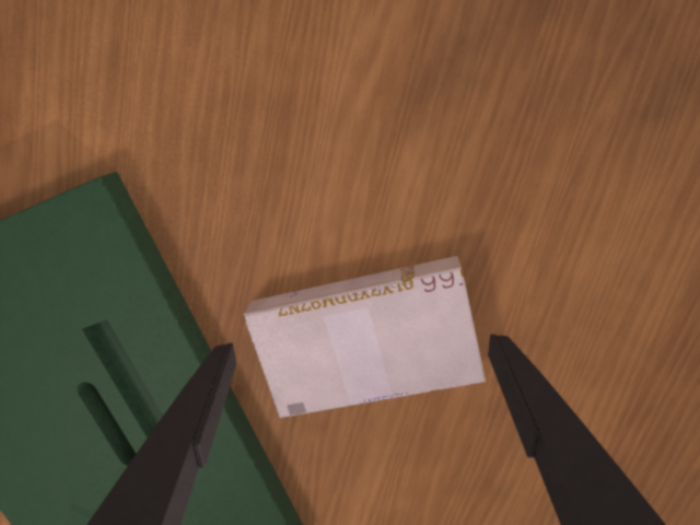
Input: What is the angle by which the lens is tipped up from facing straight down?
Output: around 20 deg
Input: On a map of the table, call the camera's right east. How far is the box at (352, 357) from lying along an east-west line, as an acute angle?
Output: around 15 deg
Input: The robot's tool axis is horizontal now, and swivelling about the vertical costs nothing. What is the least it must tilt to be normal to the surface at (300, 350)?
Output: around 90 deg
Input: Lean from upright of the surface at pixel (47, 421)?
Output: around 90 deg
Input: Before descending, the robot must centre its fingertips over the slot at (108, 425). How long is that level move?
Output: around 14 centimetres
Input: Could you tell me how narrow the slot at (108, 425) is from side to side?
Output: around 1 centimetre
